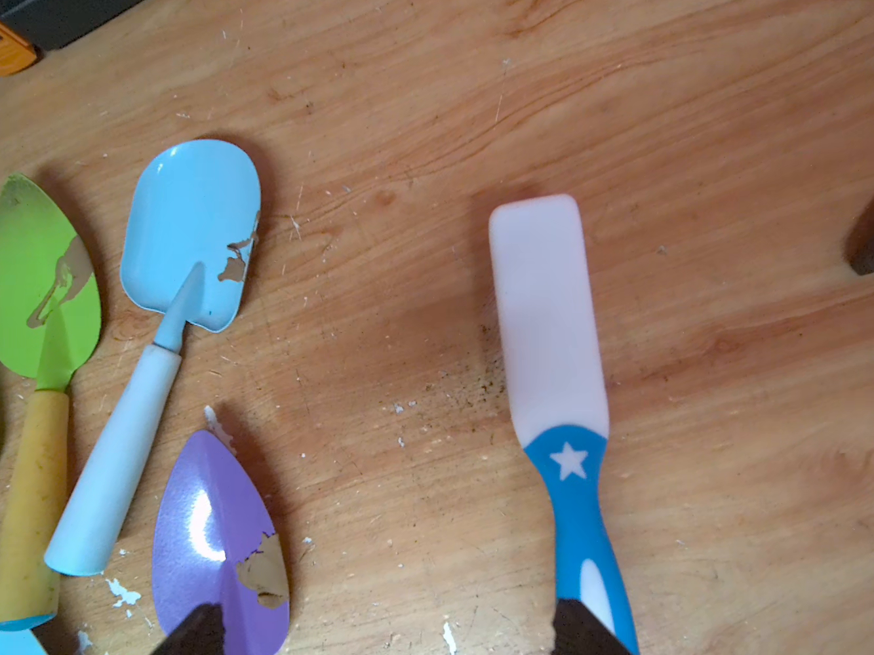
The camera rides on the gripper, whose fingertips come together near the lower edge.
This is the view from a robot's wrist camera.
Operator: What side-to-side motion aligns the claw with the purple trowel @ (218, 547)? I need it in centimeters.
Robot: left by 8.4
Operator: Determine the axial distance between the fingertips and the purple trowel. I need it in centimeters. Just the number.
Robot: 9.1
